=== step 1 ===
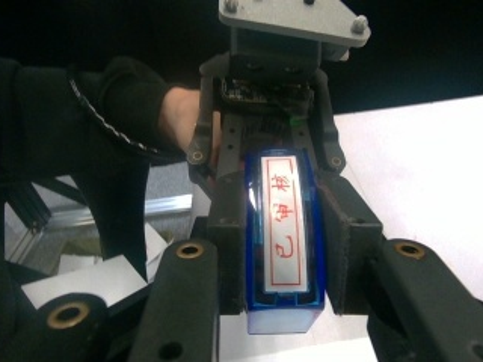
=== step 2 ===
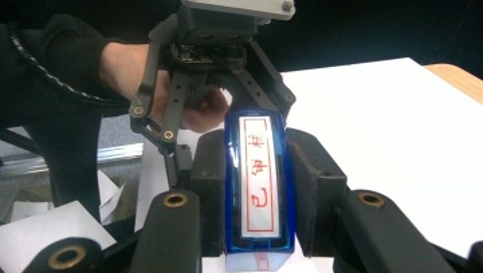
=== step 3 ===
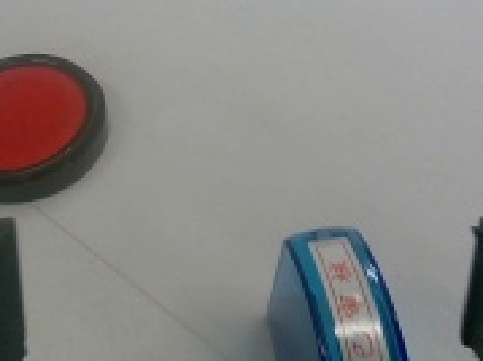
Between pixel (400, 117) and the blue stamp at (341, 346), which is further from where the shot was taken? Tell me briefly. It would be pixel (400, 117).
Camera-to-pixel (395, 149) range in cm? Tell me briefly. Depth: 23.7 cm.
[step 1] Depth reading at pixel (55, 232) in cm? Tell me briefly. The depth is 146.6 cm.
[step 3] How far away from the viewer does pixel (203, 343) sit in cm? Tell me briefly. Around 18.7 cm.
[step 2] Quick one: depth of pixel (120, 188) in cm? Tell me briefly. Looks like 121.0 cm.
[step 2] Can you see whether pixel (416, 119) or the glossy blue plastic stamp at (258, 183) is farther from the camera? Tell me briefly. That would be pixel (416, 119).
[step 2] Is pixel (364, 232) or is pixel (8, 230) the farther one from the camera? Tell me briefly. Pixel (8, 230), I'd say.
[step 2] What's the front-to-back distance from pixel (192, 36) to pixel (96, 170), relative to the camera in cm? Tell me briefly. Pixel (96, 170) is 28.5 cm farther back.
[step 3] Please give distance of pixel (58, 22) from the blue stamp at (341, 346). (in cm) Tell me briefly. Roughly 21.9 cm.
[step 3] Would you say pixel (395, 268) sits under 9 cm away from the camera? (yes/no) no
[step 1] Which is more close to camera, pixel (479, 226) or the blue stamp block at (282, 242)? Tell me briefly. Pretty sure it's the blue stamp block at (282, 242).
